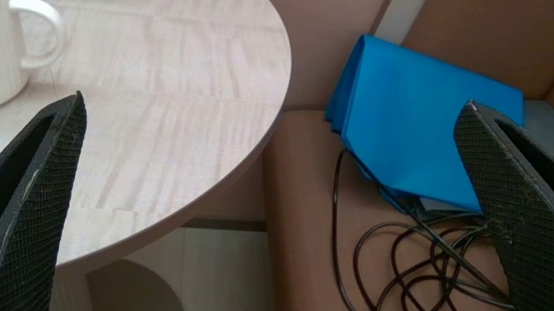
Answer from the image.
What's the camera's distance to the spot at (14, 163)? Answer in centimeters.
Approx. 8.9 cm.
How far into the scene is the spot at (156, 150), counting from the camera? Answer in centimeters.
Approx. 34.9 cm.
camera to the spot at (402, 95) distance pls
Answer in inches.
Approx. 28.4 in.
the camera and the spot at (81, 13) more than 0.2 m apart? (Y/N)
Y.
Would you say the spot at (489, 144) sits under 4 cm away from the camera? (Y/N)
N.
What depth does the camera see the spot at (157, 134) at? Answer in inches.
Approx. 14.3 in.
